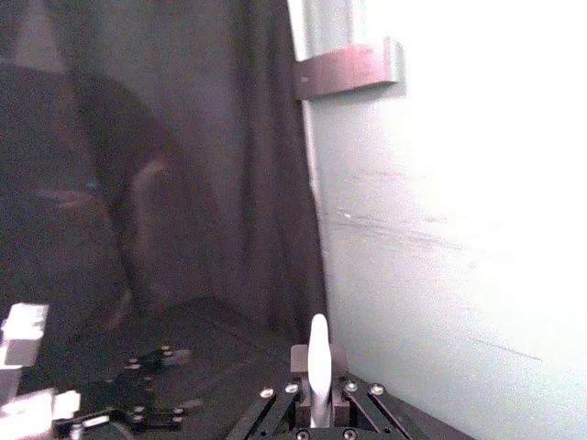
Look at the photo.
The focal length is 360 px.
I'd like to know which is nearer the camera: the spot at 565,321 or the spot at 111,191. Answer: spot at 565,321
Is the spot at 135,363 further away from the camera than the spot at 156,255? (yes/no) Answer: no
Is the spot at 417,330 nearer the camera than the spot at 16,374 is? (yes/no) Answer: no
